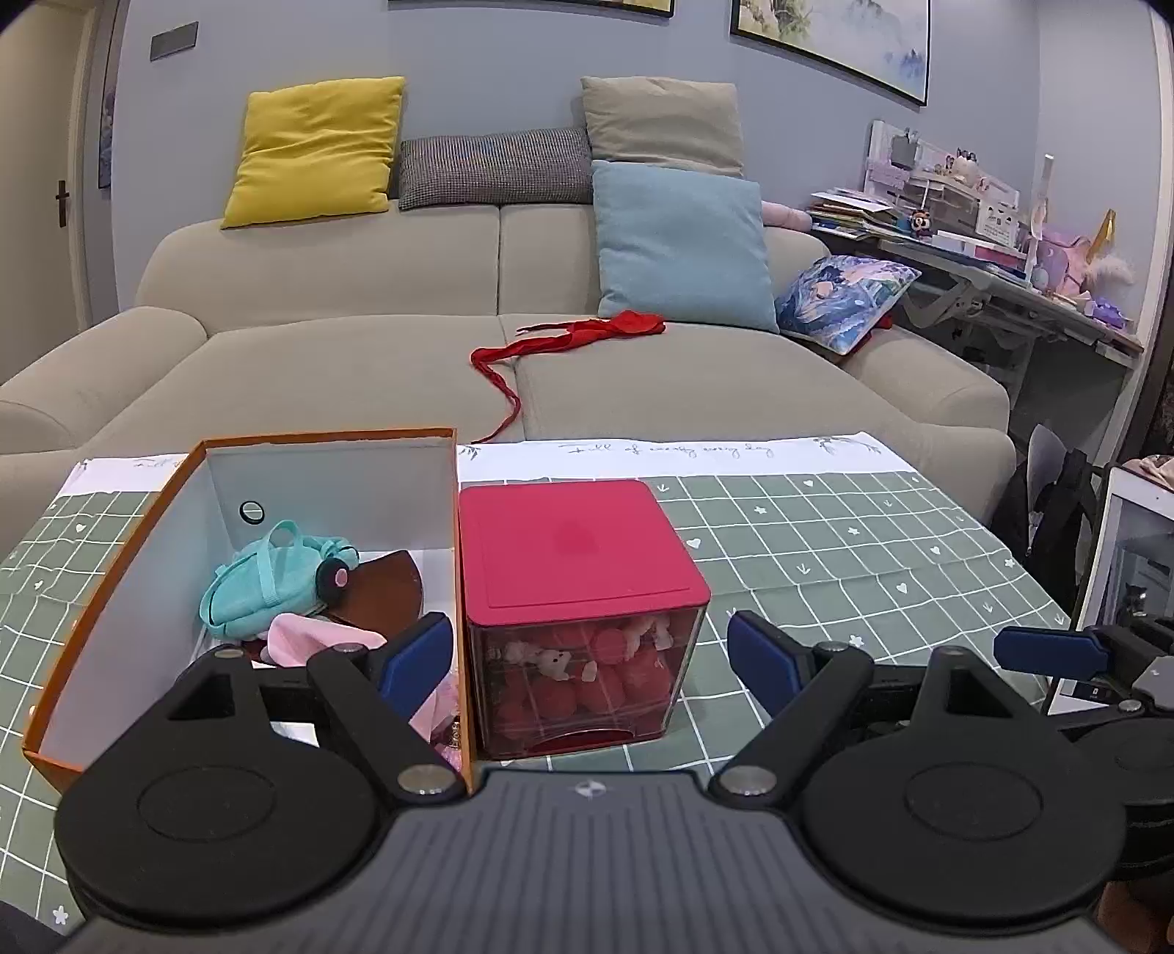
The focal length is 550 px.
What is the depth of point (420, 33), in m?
1.013
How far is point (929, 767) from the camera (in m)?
0.055
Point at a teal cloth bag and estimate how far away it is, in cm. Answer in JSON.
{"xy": [266, 581], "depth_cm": 30.3}
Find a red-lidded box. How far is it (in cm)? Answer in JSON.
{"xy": [585, 591], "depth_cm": 25.8}
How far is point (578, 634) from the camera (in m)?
0.255
